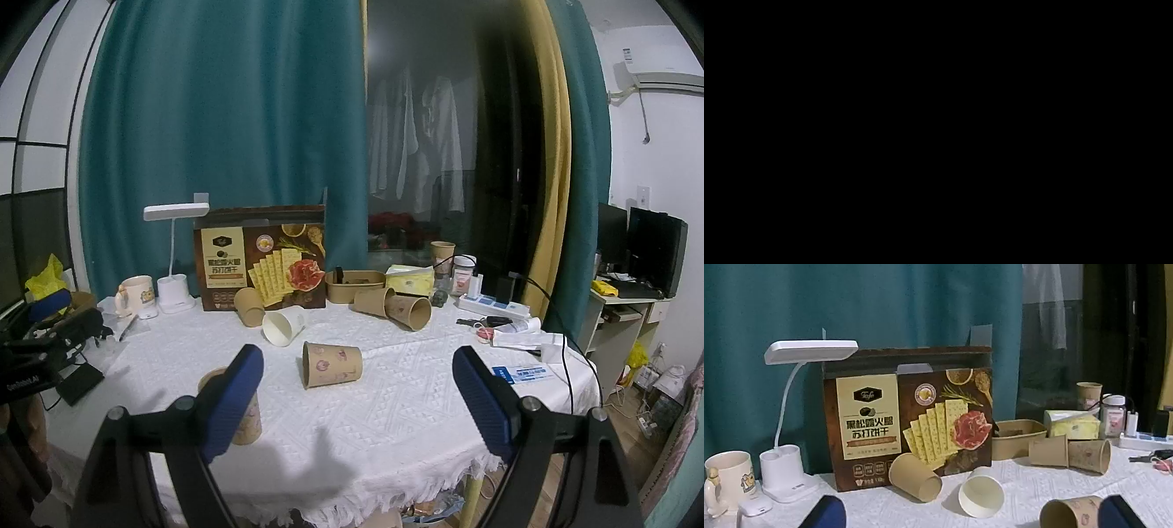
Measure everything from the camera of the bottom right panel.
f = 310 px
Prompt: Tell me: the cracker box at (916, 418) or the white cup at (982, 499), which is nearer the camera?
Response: white cup

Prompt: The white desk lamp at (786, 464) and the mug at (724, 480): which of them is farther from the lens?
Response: white desk lamp

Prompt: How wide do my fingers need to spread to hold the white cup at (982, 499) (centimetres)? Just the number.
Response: 7.3

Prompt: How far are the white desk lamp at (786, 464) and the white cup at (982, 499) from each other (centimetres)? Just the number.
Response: 36.2

